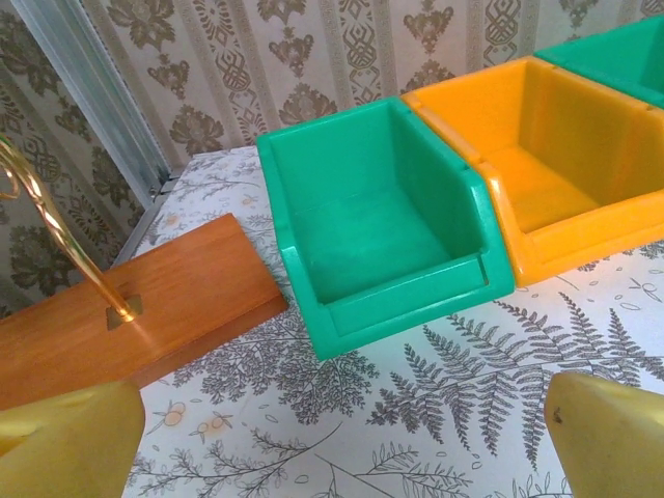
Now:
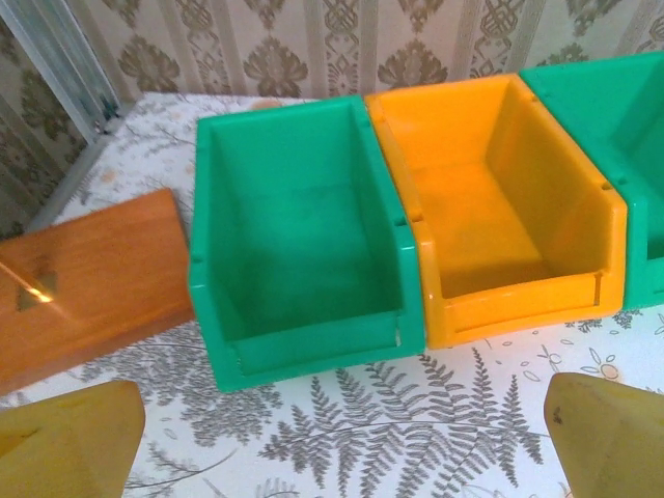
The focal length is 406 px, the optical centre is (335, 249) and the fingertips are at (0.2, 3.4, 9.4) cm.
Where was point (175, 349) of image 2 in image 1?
[261, 344]
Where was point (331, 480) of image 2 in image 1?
[449, 435]
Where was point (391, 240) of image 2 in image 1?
[459, 185]
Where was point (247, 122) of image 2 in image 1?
[300, 133]
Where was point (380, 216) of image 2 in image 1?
[440, 177]
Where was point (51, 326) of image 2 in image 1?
[141, 337]
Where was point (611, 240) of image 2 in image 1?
out of view
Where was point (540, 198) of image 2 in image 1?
[584, 150]
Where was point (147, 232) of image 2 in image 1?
[218, 249]
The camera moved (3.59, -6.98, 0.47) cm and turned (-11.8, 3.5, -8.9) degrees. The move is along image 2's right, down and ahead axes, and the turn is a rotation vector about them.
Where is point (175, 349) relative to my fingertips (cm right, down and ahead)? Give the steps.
Same point in image 1: (261, 344)
Lens distortion: small
Without the rotation = (261, 344) rotated by (11.8, -3.5, 8.9) degrees = (230, 245)
Shift in y = 245 − 349 = -104 px
Pixels from centre = 245 − 249 = -4 px
Depth = (focal length × move down − pixels from centre × move ahead) / shift = (406 × (-6.98) − (-4) × 0.47) / (-104) = (-2833.88 − (-1.88)) / (-104) = -2832 / (-104) = 27.2 cm
Right of the camera = (x − centre x) × depth / focal length = (175 − 335) × 27.2 / 406 = -10.7 cm
Down from the camera = (y − centre y) × depth / focal length = (349 − 249) × 27.2 / 406 = 6.7 cm
From the fingertips = (right, down, depth) − fingertips = (-10.7, 6.7, 27.2) − (0.2, 3.4, 9.4) = (-10.9, 3.3, 17.8) cm
Would closing now pinch that exact spot? no
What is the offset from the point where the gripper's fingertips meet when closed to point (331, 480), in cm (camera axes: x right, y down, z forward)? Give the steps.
Same point in image 1: (449, 435)
Lens distortion: small
Without the rotation = (449, 435) rotated by (11.8, -3.5, 8.9) degrees = (394, 352)
Shift in y = 352 − 480 = -128 px
Pixels from centre = 352 − 249 = 103 px
Depth = (focal length × move down − pixels from centre × move ahead) / shift = (406 × (-6.98) − 103 × 0.47) / (-128) = (-2833.88 − 48.41) / (-128) = -2882.29 / (-128) = 22.5 cm
Right of the camera ≈ -0.2 cm
Down from the camera ≈ 13.0 cm
From the fingertips = (right, down, depth) − fingertips = (-0.2, 13.0, 22.5) − (0.2, 3.4, 9.4) = (-0.4, 9.6, 13.1) cm
Would closing now pinch that exact spot? no
